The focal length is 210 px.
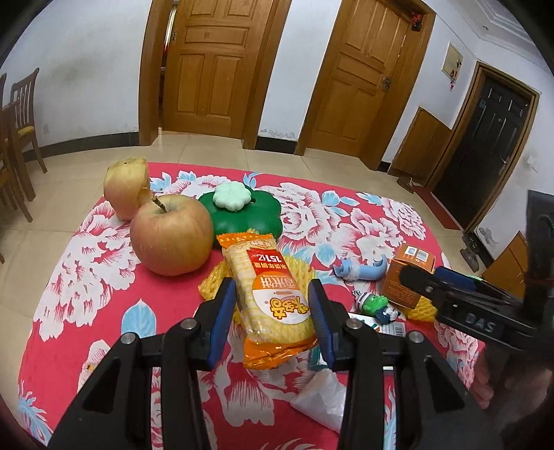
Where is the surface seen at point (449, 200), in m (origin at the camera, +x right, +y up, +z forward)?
(2.211, 0.362, 2.013)

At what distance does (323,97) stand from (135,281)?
2.021 m

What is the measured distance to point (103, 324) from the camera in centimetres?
11.7

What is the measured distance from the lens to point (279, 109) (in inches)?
58.75

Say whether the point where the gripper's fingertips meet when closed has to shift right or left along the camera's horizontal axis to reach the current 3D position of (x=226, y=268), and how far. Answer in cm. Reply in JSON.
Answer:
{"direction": "left", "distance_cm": 3.8}

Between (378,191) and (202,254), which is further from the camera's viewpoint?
(378,191)

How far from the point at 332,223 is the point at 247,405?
0.232 m

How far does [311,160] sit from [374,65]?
122.3 cm

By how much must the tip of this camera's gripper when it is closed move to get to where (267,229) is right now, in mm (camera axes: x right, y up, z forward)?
(-7, 35, 79)

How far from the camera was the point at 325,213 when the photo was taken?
0.290 m

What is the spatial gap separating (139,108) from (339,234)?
173.0 cm

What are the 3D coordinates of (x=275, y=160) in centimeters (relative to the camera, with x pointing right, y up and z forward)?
(0.3, 54.3, 163.5)

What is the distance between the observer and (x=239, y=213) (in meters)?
0.208

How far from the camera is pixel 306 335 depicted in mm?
101

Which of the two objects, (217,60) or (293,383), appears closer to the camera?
(293,383)

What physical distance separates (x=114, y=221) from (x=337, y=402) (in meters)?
0.273

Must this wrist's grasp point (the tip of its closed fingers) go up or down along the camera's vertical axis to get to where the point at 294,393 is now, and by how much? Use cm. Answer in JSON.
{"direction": "down", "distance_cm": 8.5}

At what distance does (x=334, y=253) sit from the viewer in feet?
0.776

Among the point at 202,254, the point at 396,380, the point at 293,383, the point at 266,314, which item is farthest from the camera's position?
the point at 202,254

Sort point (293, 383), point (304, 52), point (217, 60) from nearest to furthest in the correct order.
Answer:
point (293, 383) → point (304, 52) → point (217, 60)

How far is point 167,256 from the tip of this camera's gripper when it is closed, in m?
0.080

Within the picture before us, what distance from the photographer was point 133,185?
0.171 metres

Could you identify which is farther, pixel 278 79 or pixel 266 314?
pixel 278 79

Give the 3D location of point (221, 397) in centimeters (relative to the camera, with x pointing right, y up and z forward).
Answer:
(-3.7, -11.6, 10.9)

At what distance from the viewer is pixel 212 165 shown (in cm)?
137.6

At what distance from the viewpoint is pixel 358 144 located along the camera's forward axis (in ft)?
6.914

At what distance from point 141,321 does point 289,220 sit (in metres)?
0.197
